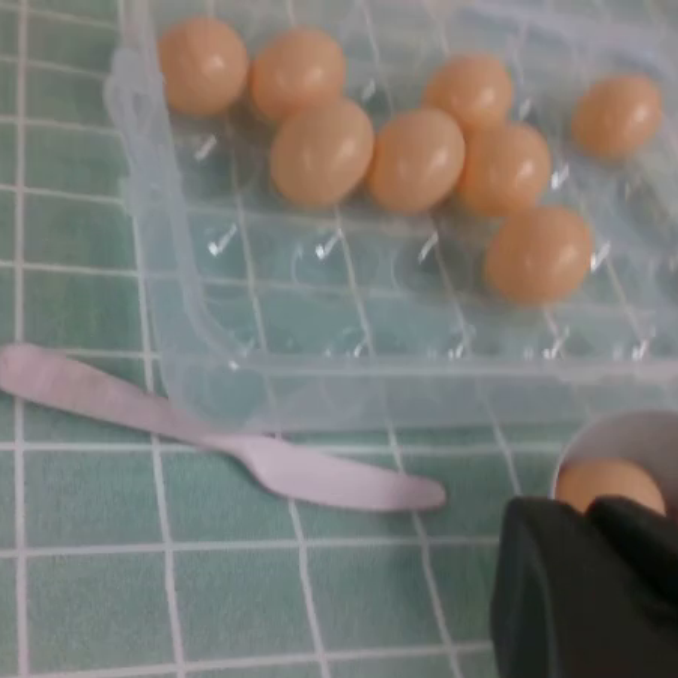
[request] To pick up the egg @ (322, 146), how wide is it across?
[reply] My estimate is 4.6 cm.
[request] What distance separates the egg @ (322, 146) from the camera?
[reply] It's about 38.6 cm away.
